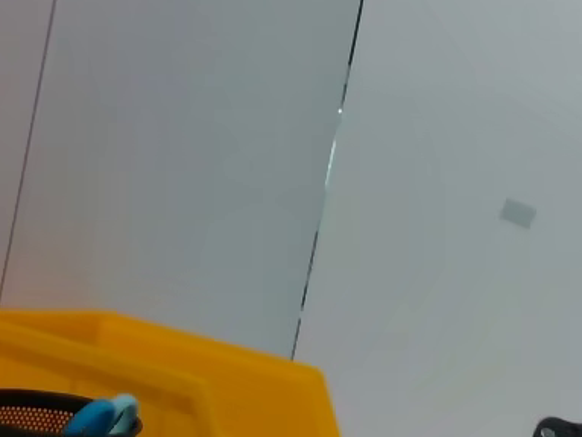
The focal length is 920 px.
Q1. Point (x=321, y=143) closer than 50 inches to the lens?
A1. Yep.

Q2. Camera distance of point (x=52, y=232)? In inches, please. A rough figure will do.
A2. 25 inches.

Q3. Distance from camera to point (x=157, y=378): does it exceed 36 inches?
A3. Nope.

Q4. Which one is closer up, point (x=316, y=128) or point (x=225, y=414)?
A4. That would be point (x=225, y=414).

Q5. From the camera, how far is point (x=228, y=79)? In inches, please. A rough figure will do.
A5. Roughly 30 inches.

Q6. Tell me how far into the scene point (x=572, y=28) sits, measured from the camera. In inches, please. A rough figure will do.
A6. Somewhere near 34 inches.

